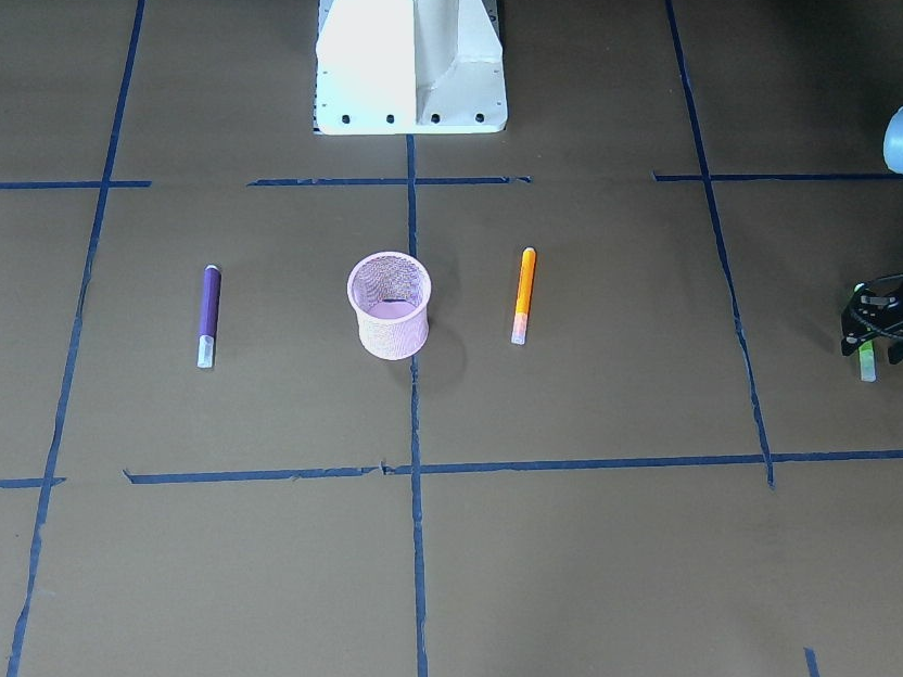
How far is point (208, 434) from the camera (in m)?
0.843
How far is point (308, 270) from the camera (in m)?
0.934
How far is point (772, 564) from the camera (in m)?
0.810
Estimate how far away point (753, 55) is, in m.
1.124
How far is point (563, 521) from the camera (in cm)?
81.9
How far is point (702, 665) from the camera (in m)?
0.764
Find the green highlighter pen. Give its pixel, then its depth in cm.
(867, 355), 91.6 cm
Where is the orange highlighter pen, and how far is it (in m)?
(528, 262), 0.945 m
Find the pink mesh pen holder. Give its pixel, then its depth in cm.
(389, 291), 91.1 cm
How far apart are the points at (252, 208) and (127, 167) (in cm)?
17.6
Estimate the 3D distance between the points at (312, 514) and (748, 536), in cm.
47.6
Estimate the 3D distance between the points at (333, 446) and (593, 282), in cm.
38.3
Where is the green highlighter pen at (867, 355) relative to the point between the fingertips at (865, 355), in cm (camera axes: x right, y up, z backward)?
0.6, 0.0, -0.6
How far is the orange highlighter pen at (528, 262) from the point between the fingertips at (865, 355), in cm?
42.6
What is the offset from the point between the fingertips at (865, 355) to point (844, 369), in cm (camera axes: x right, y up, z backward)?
-2.3, -1.7, -0.3
